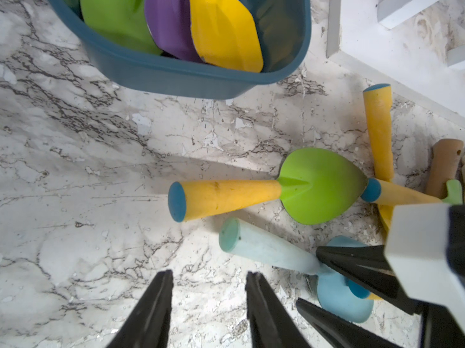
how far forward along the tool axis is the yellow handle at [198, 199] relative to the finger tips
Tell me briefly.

Roughly 5.2 centimetres ahead of the tips.

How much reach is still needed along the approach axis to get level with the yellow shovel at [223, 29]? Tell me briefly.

It's 14.3 centimetres.

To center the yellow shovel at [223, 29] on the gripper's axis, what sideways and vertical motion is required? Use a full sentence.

1.3 centimetres to the right and 10.0 centimetres up should do it.

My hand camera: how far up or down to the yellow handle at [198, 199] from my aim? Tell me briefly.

Should be 0.4 centimetres up.

